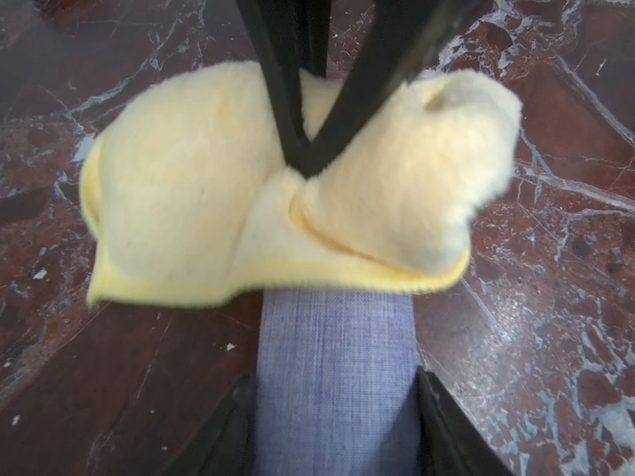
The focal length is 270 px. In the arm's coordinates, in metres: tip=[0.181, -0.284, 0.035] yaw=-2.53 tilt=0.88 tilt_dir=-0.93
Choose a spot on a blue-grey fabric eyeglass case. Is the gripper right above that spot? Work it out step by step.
Blue-grey fabric eyeglass case: at (333, 362)
Spot straight below the gripper: (337, 388)
Offset right in the picture ≈ -0.001 m
Offset up in the picture ≈ 0.008 m
Picture right, in the arm's axes = (cos(yaw), sin(yaw)) = (cos(-2.53), sin(-2.53)) = (-0.819, -0.574)
Picture up, in the arm's axes = (-sin(yaw), cos(yaw)) = (0.574, -0.819)
Move = offset right × picture right + offset up × picture up = -0.001 × (-0.819, -0.574) + 0.008 × (0.574, -0.819) = (0.005, -0.006) m
New position = tip + move = (0.181, -0.284) + (0.005, -0.006) = (0.186, -0.290) m
Distance to move = √(0.005² + (-0.006)²) = 0.008 m
Lined up (within 0.02 m)? 0.008 < 0.02, so yes
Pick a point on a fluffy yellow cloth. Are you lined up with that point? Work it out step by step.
Fluffy yellow cloth: at (287, 185)
Spot straight below the gripper: (337, 388)
Offset right in the picture ≈ -0.017 m
Offset up in the picture ≈ 0.062 m
Picture right, in the arm's axes = (cos(yaw), sin(yaw)) = (cos(-2.53), sin(-2.53)) = (-0.819, -0.574)
Picture up, in the arm's axes = (-sin(yaw), cos(yaw)) = (0.574, -0.819)
Move = offset right × picture right + offset up × picture up = -0.017 × (-0.819, -0.574) + 0.062 × (0.574, -0.819) = (0.050, -0.041) m
New position = tip + move = (0.181, -0.284) + (0.050, -0.041) = (0.231, -0.325) m
Distance to move = √(0.050² + (-0.041)²) = 0.065 m
Lined up (within 0.02 m)? 0.065 ≥ 0.02, so no
